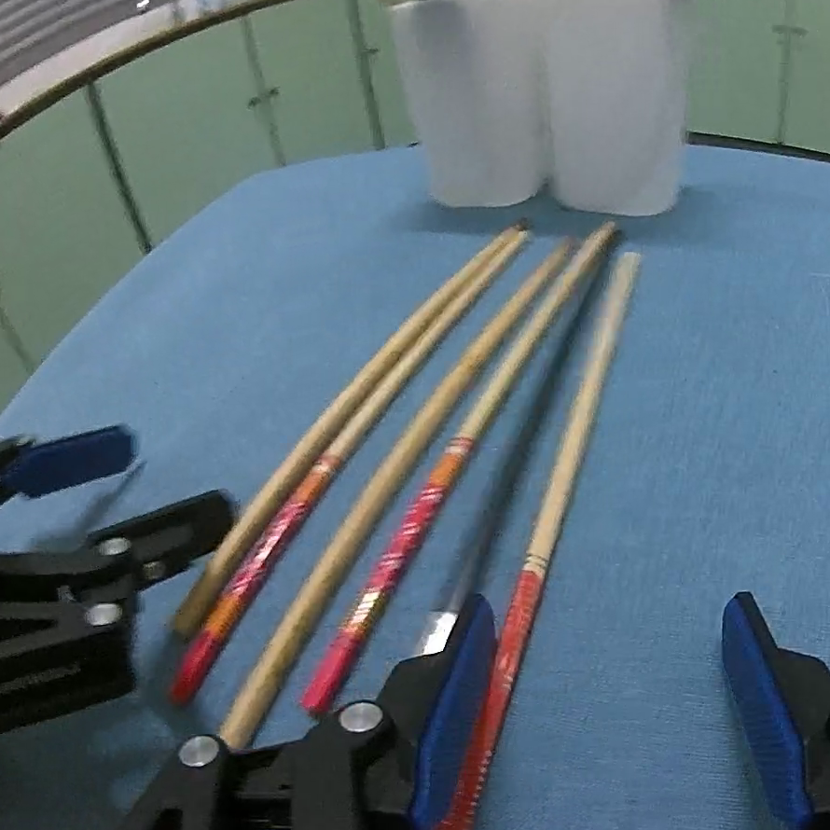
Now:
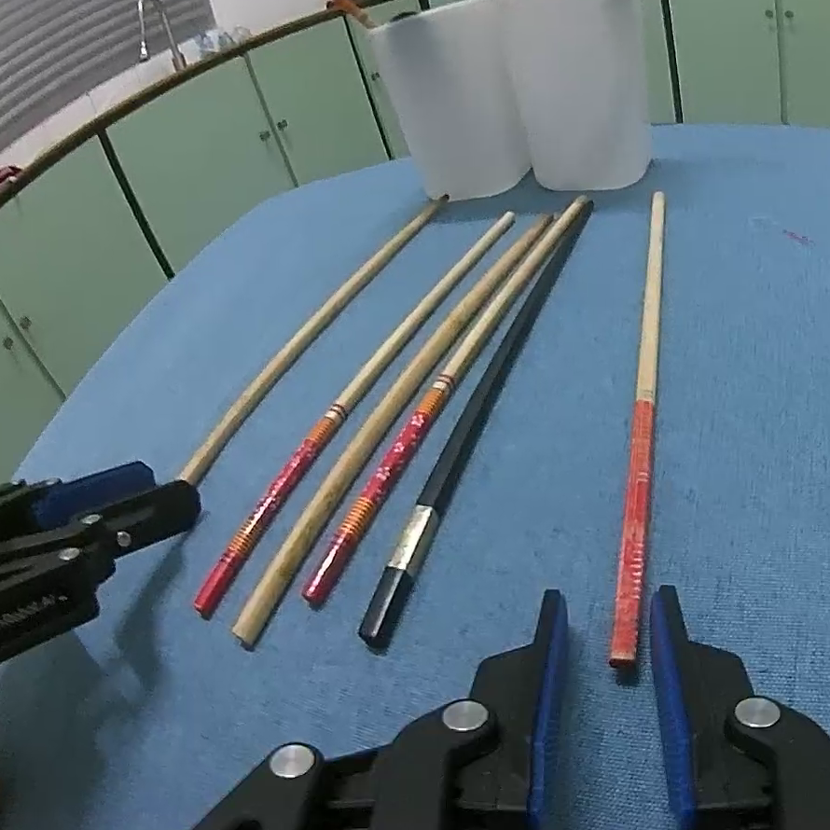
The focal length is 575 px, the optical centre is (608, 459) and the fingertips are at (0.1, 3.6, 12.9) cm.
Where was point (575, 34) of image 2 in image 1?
[627, 40]
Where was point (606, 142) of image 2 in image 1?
[642, 163]
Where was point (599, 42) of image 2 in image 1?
[651, 53]
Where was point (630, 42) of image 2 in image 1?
[681, 56]
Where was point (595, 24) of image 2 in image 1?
[651, 33]
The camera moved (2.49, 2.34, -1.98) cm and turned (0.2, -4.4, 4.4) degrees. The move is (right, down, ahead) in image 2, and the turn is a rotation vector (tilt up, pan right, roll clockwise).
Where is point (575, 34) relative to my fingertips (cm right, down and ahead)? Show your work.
In image 1: (627, 40)
Lens distortion: noticeable, but triangulation still works here
Corrected for the turn = (627, 40) rotated by (-0.2, 4.4, -4.4) degrees = (639, 40)
Shift in x = 639 - 575 = 64 px
Pixels from centre = 639 - 608 = 31 px
Depth = (focal length * move right - pixels from centre * move ahead) / shift = (575 * 2.49 - 31 * (-1.98)) / 64 = (1431.75 - (-61.38)) / 64 = 1493.13 / 64 = 23.3 cm
Right of the camera: about -1.6 cm
Down from the camera: about -21.6 cm
Offset = (right, down, depth) - fingertips = (-1.6, -21.6, 23.3) - (0.1, 3.6, 12.9) = (-1.7, -25.2, 10.4) cm
Is that point where the fingertips would close? no
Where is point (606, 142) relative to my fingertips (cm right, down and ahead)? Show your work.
In image 1: (642, 163)
Lens distortion: noticeable, but triangulation still works here
Corrected for the turn = (642, 163) rotated by (-0.2, 4.4, -4.4) degrees = (664, 160)
Shift in x = 664 - 606 = 58 px
Pixels from centre = 664 - 608 = 56 px
Depth = (focal length * move right - pixels from centre * move ahead) / shift = (575 * 2.49 - 56 * (-1.98)) / 58 = (1431.75 - (-110.88)) / 58 = 1542.63 / 58 = 26.6 cm
Right of the camera: about -0.1 cm
Down from the camera: about -16.5 cm
Offset = (right, down, depth) - fingertips = (-0.1, -16.5, 26.6) - (0.1, 3.6, 12.9) = (-0.2, -20.1, 13.7) cm
Is that point where the fingertips would close? no
